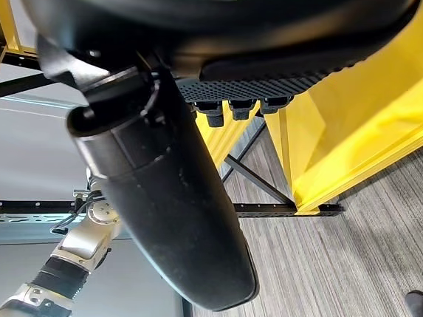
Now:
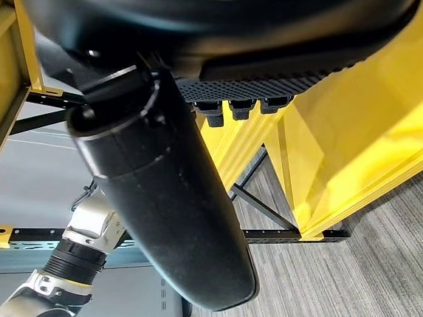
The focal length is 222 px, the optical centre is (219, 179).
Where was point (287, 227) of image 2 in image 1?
[283, 201]
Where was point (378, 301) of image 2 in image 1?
[369, 273]
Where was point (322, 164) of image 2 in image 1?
[323, 135]
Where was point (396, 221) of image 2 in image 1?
[394, 195]
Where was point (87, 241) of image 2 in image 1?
moved
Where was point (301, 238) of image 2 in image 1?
[297, 212]
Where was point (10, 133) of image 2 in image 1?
out of view
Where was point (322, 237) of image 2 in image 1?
[318, 211]
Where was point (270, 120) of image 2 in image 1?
hidden
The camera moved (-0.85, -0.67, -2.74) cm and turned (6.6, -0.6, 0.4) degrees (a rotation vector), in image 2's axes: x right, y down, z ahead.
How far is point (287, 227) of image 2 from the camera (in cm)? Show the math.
In image 1: (283, 201)
Lens distortion: small
Without the rotation = (283, 201) rotated by (-6.6, 0.6, -0.4) degrees = (287, 227)
Shift in x = 287 − 287 = 0 px, too small to triangulate
Depth by eye ≈ 68.5 cm
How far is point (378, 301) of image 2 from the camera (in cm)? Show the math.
In image 1: (369, 273)
Lens distortion: small
Without the rotation = (369, 273) rotated by (-6.6, 0.6, -0.4) degrees = (382, 305)
Shift in x = 382 − 378 = 4 px, too small to triangulate
Depth by eye ≈ 70.2 cm
